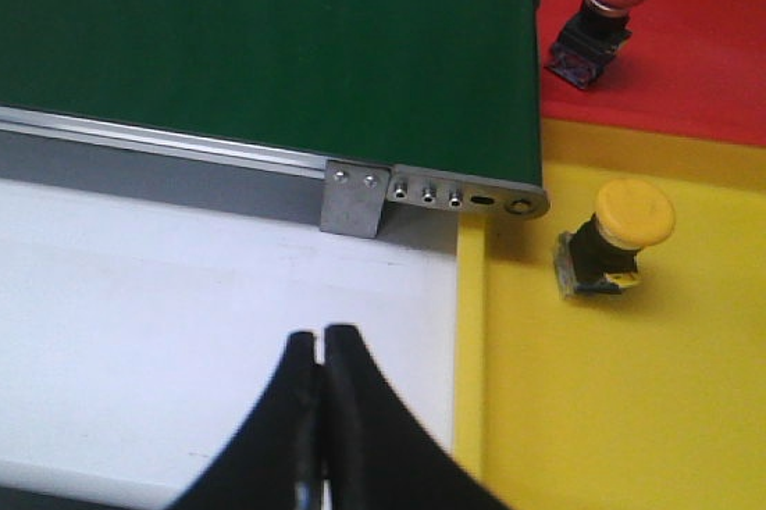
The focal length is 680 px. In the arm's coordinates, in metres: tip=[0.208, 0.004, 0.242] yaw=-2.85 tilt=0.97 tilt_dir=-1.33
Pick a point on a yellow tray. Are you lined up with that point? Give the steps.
Yellow tray: at (627, 406)
Where the gripper would land if lowered vertically: below the picture
Error right in the picture: about 0.166 m
Error up in the picture: about 0.072 m
Picture right, in the arm's axes = (cos(yaw), sin(yaw)) = (cos(-2.85), sin(-2.85)) = (-0.958, -0.287)
Picture up, in the arm's axes = (-sin(yaw), cos(yaw)) = (0.287, -0.958)
Move = error right * picture right + error up * picture up = 0.166 * (-0.958, -0.287) + 0.072 * (0.287, -0.958) = (-0.138, -0.117) m
New position = tip + move = (0.208, 0.004) + (-0.138, -0.117) = (0.070, -0.113) m
Distance to move = sqrt((-0.138)^2 + (-0.117)^2) = 0.181 m
Lined up (within 0.02 m)? 0.181 >= 0.02, so no
